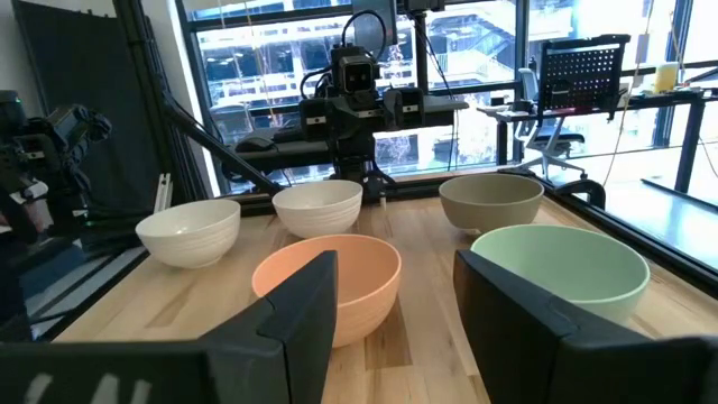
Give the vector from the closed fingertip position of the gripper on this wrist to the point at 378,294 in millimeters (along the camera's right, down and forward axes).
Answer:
(1, 61, 208)

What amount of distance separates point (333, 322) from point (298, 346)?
32 millimetres

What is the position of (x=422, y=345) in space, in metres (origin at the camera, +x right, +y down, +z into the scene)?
(0.056, 0.140, 0.359)

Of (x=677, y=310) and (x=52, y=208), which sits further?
(x=52, y=208)

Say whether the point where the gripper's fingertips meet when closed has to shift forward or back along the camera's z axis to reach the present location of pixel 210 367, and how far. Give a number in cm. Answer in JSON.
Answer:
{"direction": "back", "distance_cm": 7.3}

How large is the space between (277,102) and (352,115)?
10.980 feet

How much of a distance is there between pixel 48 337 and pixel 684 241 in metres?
2.840

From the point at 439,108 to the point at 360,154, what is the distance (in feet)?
1.632

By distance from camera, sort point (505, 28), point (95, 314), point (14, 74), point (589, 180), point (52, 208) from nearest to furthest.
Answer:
point (95, 314) < point (589, 180) < point (52, 208) < point (14, 74) < point (505, 28)

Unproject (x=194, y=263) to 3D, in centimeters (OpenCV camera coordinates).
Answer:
(-25.2, 8.9, 53.6)

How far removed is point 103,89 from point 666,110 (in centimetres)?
482.6

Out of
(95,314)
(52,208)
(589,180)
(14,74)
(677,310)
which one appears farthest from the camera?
(14,74)

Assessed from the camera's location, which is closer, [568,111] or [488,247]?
[488,247]

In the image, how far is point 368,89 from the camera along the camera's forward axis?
22.08 inches

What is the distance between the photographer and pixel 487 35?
348.0cm

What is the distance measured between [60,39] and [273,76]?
1646mm

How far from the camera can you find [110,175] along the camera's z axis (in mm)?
2515

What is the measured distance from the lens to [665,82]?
2476 millimetres

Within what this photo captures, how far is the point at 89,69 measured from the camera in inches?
94.89

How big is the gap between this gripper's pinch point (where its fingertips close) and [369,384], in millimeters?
252

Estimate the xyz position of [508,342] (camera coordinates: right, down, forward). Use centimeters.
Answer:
(2.9, 2.8, 7.4)

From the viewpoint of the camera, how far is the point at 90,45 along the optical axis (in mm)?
2415

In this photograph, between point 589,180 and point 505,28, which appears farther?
point 505,28

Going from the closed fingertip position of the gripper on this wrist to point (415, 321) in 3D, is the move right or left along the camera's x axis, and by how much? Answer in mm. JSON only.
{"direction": "right", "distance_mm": 43}

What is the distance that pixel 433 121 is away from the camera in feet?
3.693

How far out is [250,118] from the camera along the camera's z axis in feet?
11.530

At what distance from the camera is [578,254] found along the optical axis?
385 mm
